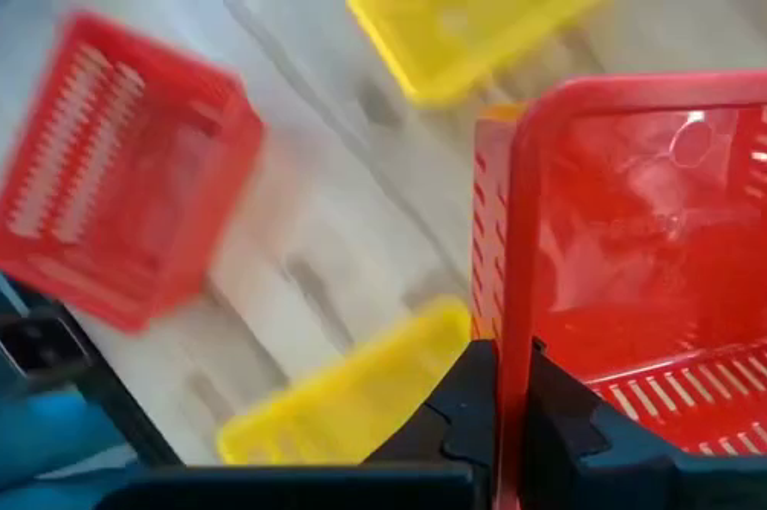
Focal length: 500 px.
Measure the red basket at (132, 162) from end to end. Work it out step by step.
Real size ≈ 15.1 cm
Edge pixels: (72, 302), (177, 53)
Size in pixels = √((177 - 72)² + (302 - 53)²) = 270 px
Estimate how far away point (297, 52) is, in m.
0.321
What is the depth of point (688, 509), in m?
0.038
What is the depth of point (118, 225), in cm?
33.0
